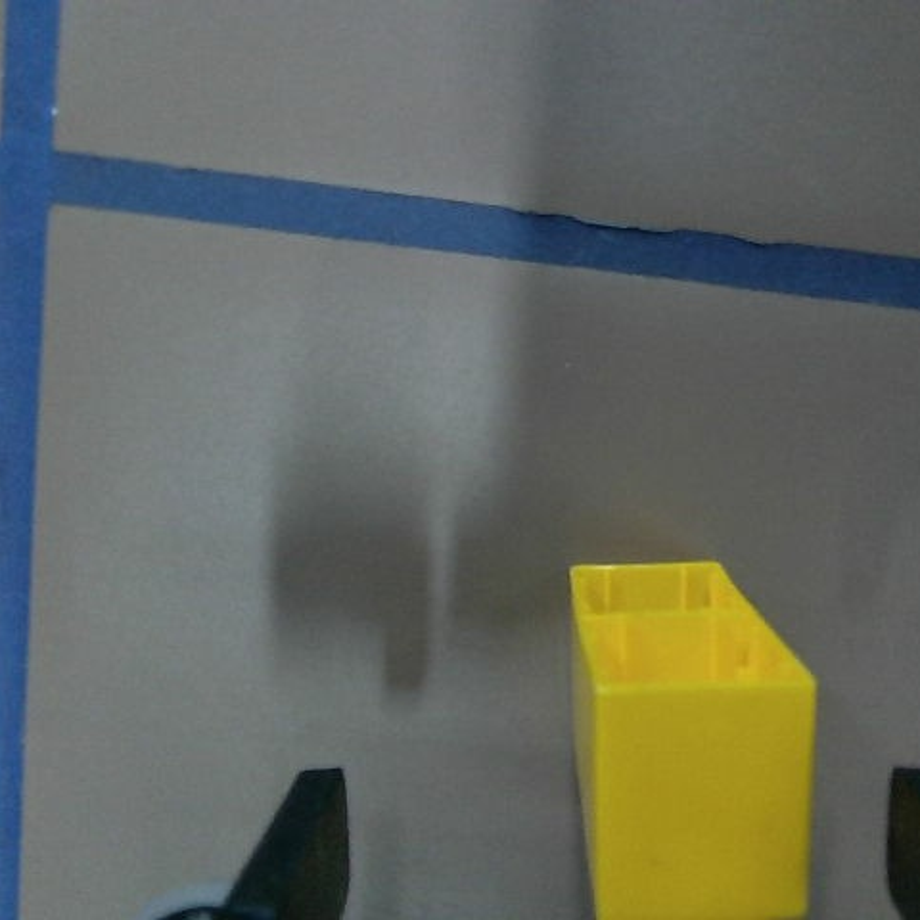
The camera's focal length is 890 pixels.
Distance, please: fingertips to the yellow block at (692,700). Roughly 43 mm.
